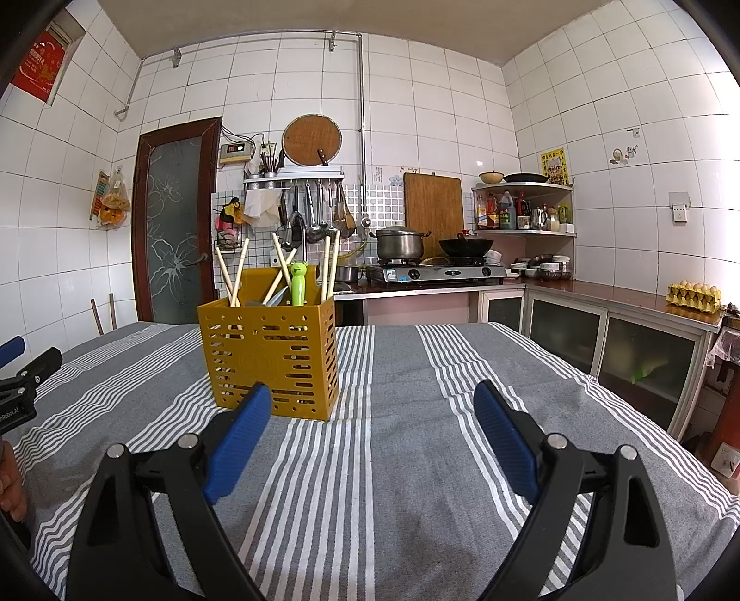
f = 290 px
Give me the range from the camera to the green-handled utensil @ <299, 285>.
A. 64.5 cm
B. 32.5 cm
B
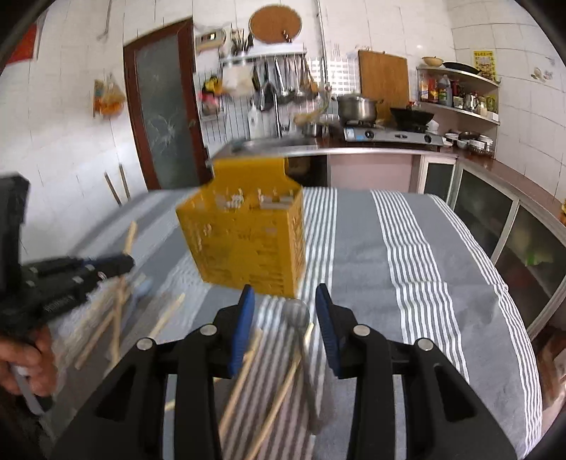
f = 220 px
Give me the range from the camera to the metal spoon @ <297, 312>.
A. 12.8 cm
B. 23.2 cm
B
